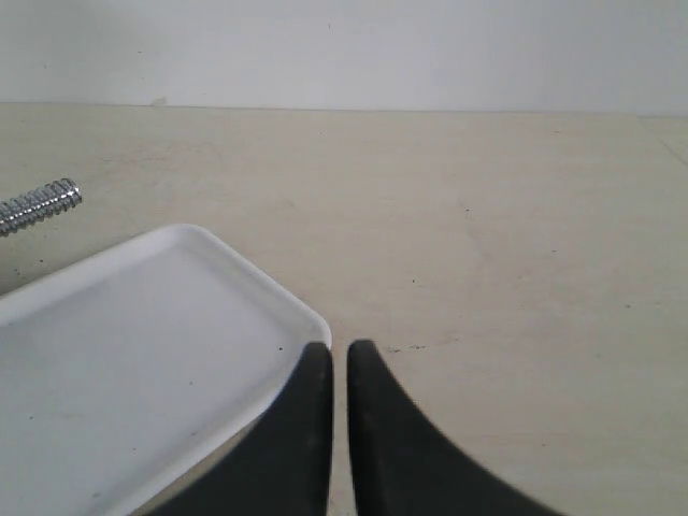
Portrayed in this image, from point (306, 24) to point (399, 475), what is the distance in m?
0.64

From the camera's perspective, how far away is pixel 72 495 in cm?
27.6

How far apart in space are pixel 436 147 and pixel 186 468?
451 mm

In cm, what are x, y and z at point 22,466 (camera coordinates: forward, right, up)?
(28.7, -17.2, -12.5)

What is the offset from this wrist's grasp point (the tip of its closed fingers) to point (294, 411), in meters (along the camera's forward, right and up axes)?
(-0.034, -0.009, 0.005)

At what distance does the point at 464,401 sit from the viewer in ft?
1.08

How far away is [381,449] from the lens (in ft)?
0.24

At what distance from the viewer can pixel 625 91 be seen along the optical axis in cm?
68.5

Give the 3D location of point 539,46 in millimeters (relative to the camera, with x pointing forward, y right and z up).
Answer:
(649, 239, 228)

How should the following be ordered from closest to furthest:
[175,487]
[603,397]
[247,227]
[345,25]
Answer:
[175,487] < [603,397] < [247,227] < [345,25]

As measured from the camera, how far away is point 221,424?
0.31 metres

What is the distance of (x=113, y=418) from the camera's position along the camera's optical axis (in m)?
0.31

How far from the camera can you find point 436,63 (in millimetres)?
663

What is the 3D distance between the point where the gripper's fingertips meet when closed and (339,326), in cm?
26.0

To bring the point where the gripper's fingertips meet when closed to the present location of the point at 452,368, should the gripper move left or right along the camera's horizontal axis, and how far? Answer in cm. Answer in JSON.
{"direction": "right", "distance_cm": 7.1}

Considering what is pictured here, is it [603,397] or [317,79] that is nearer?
[603,397]

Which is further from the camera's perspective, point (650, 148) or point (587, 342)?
point (650, 148)

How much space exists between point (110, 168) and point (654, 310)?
1.705ft

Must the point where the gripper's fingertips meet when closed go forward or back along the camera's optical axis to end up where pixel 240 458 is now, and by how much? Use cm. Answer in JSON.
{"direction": "back", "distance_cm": 4.7}

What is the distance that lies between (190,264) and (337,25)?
360 millimetres

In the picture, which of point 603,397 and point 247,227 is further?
point 247,227

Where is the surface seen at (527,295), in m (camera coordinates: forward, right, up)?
(0.414, 0.144, -0.047)

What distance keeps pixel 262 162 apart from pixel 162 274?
0.20 metres

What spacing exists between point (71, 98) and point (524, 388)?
25.62 inches

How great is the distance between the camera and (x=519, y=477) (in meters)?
0.29

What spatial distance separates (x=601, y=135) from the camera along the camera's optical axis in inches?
26.14

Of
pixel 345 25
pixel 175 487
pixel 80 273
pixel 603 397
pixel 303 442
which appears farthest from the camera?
pixel 345 25
